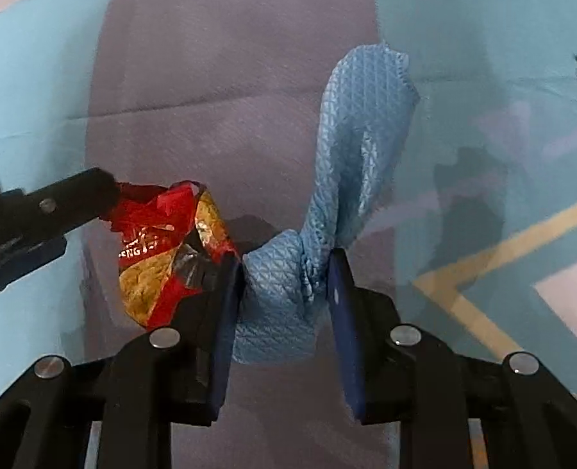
Is point x=299, y=41 more distant from the camera than 9.8 centimetres? (Y/N)
=> Y
I need to know which of point x=524, y=233 and point x=64, y=301 is farther from the camera. Tell me briefly.
=> I'd go with point x=64, y=301.
How far apart are point x=463, y=206 and point x=299, y=41 in real space, point to point? Tell me briefly.
=> Close to 11.8 centimetres.
Say the depth of point x=463, y=206. Tell me briefly.
=> Approximately 16.7 centimetres.
Along the viewing direction, how far away is point x=311, y=412? Tell me briefly.
=> Looks like 17.9 centimetres.
Using depth, how far is point x=292, y=158 from point x=311, y=412? Tell me briefly.
=> The distance is about 12.4 centimetres.
In three-dimensional space, how far apart are point x=483, y=58 and point x=64, y=301? Tell me briefly.
=> Approximately 27.2 centimetres.
